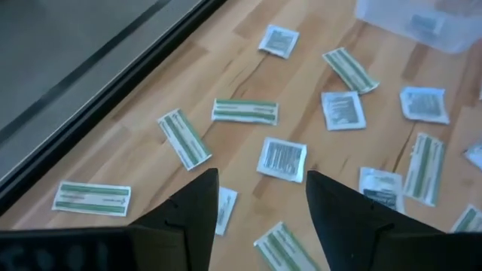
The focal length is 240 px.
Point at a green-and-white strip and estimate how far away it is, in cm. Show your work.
Location: (193, 151)
Edge pixels: (172, 145), (195, 131)
Apparent size = √((195 − 172)² + (145 − 131)²) = 27 px
Real size ≈ 3.4 cm
Distance from the camera = focal length × real size ÷ apparent size = 240 × 3.4 ÷ 27 = 30.2 cm
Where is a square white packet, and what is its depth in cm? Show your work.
Location: (340, 102)
Edge pixels: (323, 112), (362, 109)
Apparent size = √((362 − 323)² + (112 − 109)²) = 39 px
Real size ≈ 5.3 cm
Distance from the camera = focal length × real size ÷ apparent size = 240 × 5.3 ÷ 39 = 32.6 cm
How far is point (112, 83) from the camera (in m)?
0.342
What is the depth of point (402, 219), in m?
0.064
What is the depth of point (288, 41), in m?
0.388
